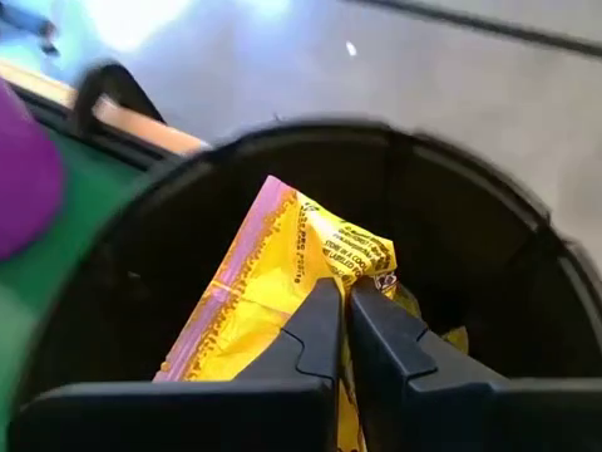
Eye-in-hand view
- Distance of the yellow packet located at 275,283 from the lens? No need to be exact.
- 11 centimetres.
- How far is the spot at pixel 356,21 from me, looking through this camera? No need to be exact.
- 160 centimetres.
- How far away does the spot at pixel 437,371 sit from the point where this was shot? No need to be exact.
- 6 centimetres.
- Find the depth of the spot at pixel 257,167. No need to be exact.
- 17 centimetres.
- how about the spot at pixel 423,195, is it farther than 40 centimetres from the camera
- No.
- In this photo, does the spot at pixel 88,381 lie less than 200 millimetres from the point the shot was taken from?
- Yes.
